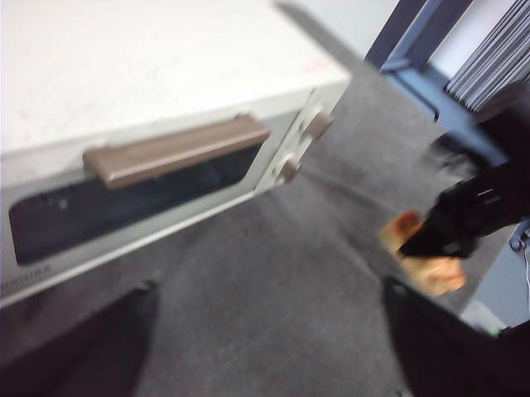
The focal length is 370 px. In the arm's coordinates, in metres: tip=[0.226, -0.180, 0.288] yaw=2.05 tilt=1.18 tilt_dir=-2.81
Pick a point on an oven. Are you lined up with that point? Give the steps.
Oven: pixel (150, 58)
Where the gripper would land if lowered vertically: below the picture
Gap right in the picture ≈ -0.079 m
Gap up in the picture ≈ 0.198 m
Picture right, in the arm's axes = (cos(yaw), sin(yaw)) = (cos(2.05), sin(2.05)) = (-0.461, 0.887)
Picture up, in the arm's axes = (-sin(yaw), cos(yaw)) = (-0.887, -0.461)
Move = gap right × picture right + gap up × picture up = -0.079 × (-0.461, 0.887) + 0.198 × (-0.887, -0.461) = (-0.139, -0.161) m
Goal = tip + move = (0.226, -0.180) + (-0.139, -0.161) = (0.087, -0.341) m
Length of the move = √((-0.139)² + (-0.161)²) = 0.213 m
Lined up (within 0.02 m)? 0.213 ≥ 0.02, so no
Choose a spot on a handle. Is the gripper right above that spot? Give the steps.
Handle: pixel (175, 149)
Where the gripper would land if lowered vertically: below the picture
Gap right in the picture ≈ -0.046 m
Gap up in the picture ≈ 0.130 m
Picture right, in the arm's axes = (cos(yaw), sin(yaw)) = (cos(2.05), sin(2.05)) = (-0.461, 0.887)
Picture up, in the arm's axes = (-sin(yaw), cos(yaw)) = (-0.887, -0.461)
Move = gap right × picture right + gap up × picture up = -0.046 × (-0.461, 0.887) + 0.130 × (-0.887, -0.461) = (-0.094, -0.101) m
Goal = tip + move = (0.226, -0.180) + (-0.094, -0.101) = (0.132, -0.281) m
Length of the move = √((-0.094)² + (-0.101)²) = 0.138 m
Lined up (within 0.02 m)? 0.138 ≥ 0.02, so no
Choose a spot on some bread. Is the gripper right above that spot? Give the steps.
Bread: pixel (435, 274)
Where the gripper would land if lowered vertically: below the picture
Gap right in the picture ≈ 0.272 m
Gap up in the picture ≈ 0.190 m
Picture right, in the arm's axes = (cos(yaw), sin(yaw)) = (cos(2.05), sin(2.05)) = (-0.461, 0.887)
Picture up, in the arm's axes = (-sin(yaw), cos(yaw)) = (-0.887, -0.461)
Move = gap right × picture right + gap up × picture up = 0.272 × (-0.461, 0.887) + 0.190 × (-0.887, -0.461) = (-0.294, 0.154) m
Goal = tip + move = (0.226, -0.180) + (-0.294, 0.154) = (-0.068, -0.026) m
Length of the move = √((-0.294)² + 0.154²) = 0.332 m
Lined up (within 0.02 m)? 0.332 ≥ 0.02, so no
